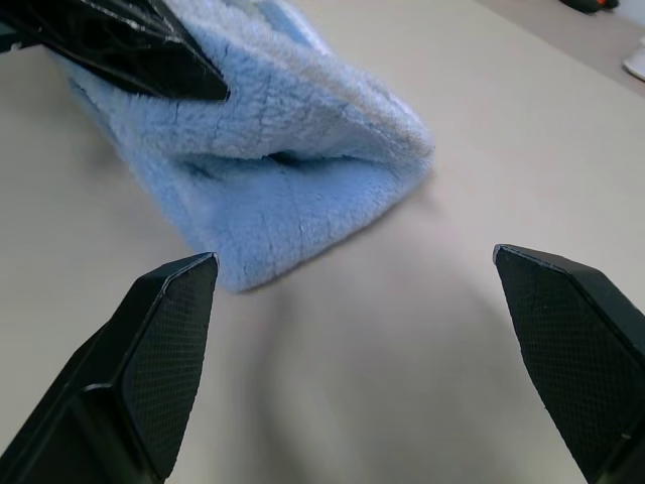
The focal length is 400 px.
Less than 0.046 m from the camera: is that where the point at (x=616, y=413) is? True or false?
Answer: False
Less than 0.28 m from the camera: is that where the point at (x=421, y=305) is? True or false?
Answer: True
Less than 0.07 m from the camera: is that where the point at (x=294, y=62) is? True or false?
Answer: False
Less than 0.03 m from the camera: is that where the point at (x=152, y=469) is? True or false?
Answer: False
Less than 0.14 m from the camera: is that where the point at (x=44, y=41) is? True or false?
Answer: True
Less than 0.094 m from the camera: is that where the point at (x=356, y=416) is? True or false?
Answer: False
